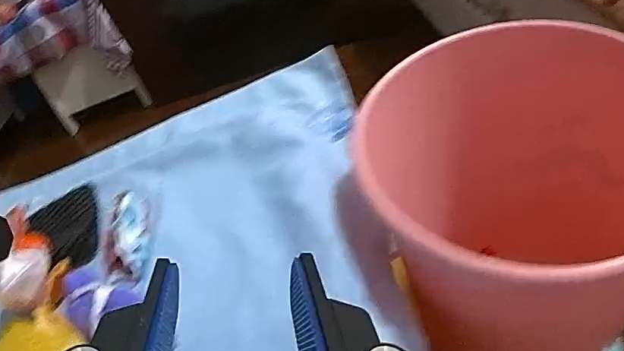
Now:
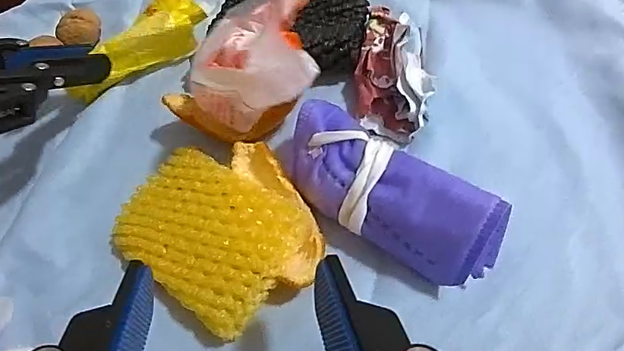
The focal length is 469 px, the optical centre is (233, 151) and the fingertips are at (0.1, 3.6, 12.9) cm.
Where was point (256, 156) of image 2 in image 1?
[46, 313]
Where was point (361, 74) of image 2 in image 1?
[106, 246]
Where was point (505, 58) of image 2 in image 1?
[204, 200]
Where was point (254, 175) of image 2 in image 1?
[46, 324]
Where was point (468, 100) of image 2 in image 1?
[177, 240]
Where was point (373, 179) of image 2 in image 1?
[100, 309]
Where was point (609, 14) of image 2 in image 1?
[282, 132]
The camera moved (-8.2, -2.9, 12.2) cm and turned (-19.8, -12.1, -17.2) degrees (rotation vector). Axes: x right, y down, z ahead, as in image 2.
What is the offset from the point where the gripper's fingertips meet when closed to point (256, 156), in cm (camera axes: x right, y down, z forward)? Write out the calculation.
Same point in image 1: (46, 313)
Lens distortion: too large to triangulate
Depth by eye ≈ 19.6 cm
Right of the camera = (x - centre x) · depth / focal length = (256 - 233) · 19.6 / 469 = 1.0 cm
Down from the camera = (y - centre y) · depth / focal length = (156 - 151) · 19.6 / 469 = 0.2 cm
Offset = (right, down, depth) - fingertips = (1.0, 0.2, 19.6) - (0.1, 3.6, 12.9) = (0.9, -3.4, 6.7) cm
Between the fingers? no
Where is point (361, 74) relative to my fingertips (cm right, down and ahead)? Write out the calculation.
Same point in image 1: (106, 246)
Lens distortion: too large to triangulate
Depth by eye ≈ 22.0 cm
Right of the camera ≈ 6.3 cm
Down from the camera ≈ -3.7 cm
Offset = (right, down, depth) - fingertips = (6.3, -3.7, 22.0) - (0.1, 3.6, 12.9) = (6.2, -7.3, 9.1) cm
Between the fingers? no
